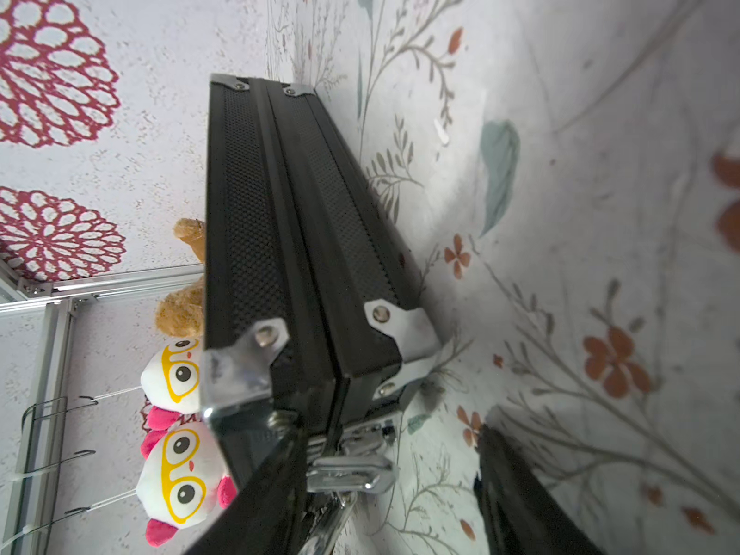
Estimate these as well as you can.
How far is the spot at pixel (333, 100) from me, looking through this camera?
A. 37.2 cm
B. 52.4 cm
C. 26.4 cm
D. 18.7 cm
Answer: D
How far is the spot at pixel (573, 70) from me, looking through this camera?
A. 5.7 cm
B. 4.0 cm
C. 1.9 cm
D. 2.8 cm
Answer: A
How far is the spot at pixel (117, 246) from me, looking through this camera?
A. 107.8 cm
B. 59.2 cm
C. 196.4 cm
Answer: B
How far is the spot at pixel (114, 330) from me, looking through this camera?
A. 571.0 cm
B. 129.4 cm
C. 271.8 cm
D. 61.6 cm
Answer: D
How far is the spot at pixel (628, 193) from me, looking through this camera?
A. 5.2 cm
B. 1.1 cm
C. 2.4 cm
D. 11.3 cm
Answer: A
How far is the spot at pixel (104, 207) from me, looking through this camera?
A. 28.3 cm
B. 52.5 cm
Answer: B
